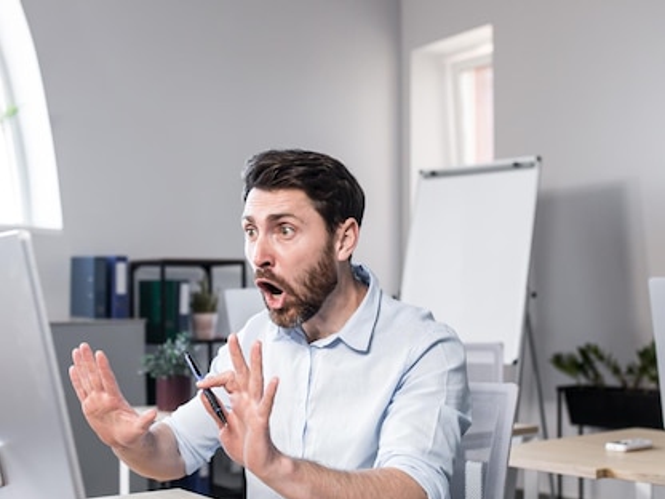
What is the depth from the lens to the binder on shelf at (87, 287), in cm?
465.6
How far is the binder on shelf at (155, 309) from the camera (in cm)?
480.9
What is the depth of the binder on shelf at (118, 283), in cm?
467.6
